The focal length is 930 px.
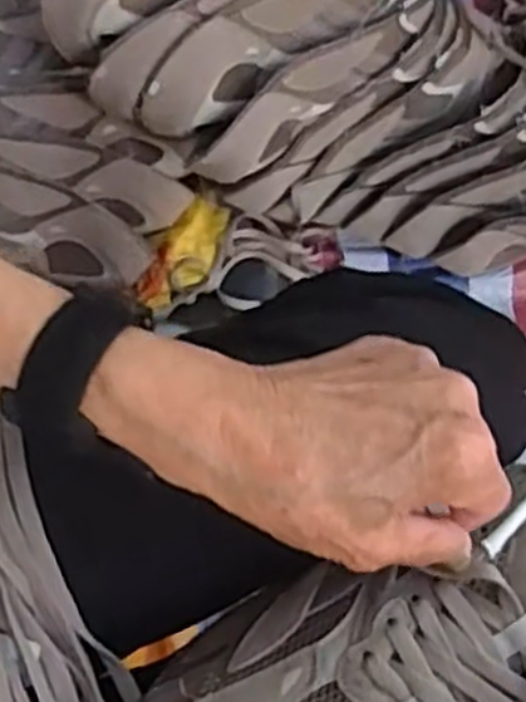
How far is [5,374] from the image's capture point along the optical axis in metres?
0.307

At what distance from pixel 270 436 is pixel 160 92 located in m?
0.460

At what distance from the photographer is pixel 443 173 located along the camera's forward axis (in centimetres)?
79.0

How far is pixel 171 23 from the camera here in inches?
27.27

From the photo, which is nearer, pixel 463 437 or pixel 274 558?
pixel 463 437

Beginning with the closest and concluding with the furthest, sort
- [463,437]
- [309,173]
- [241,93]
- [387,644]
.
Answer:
[463,437]
[387,644]
[241,93]
[309,173]

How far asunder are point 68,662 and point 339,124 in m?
0.525

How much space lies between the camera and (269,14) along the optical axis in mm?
713

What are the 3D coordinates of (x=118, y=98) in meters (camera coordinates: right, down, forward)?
(-0.106, -0.185, 0.716)

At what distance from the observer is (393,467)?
0.302 m

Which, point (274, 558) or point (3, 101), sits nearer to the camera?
point (274, 558)

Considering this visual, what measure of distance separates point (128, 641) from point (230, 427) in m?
0.207

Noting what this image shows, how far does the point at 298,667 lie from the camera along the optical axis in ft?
1.188

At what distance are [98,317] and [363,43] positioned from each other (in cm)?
50.2

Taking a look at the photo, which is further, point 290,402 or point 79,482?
point 79,482

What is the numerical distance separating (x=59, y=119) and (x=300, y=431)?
1.791 feet

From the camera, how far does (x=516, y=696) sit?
351 millimetres

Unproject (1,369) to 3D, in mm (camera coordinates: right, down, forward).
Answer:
(-84, 7, 306)

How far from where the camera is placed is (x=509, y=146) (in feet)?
2.492

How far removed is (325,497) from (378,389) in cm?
4.4

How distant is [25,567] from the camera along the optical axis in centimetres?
38.0

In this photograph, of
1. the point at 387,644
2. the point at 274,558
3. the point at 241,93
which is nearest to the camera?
the point at 387,644

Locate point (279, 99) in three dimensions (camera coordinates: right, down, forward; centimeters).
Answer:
(1.3, -19.0, 73.0)
